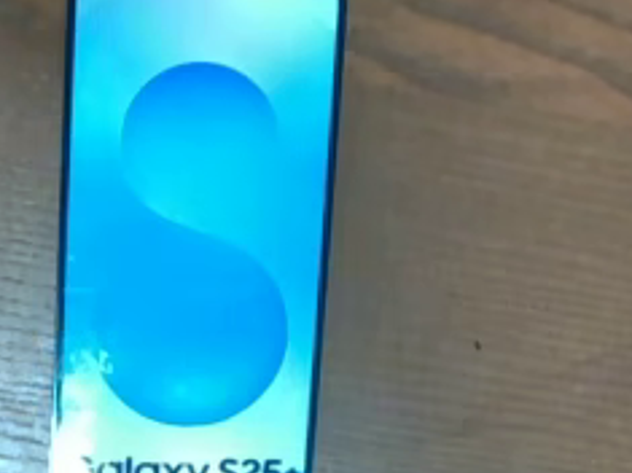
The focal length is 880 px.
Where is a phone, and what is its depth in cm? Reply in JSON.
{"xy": [208, 36], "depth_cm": 23.6}
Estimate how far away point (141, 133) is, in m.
0.238
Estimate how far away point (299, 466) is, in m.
0.255
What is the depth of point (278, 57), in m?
0.239
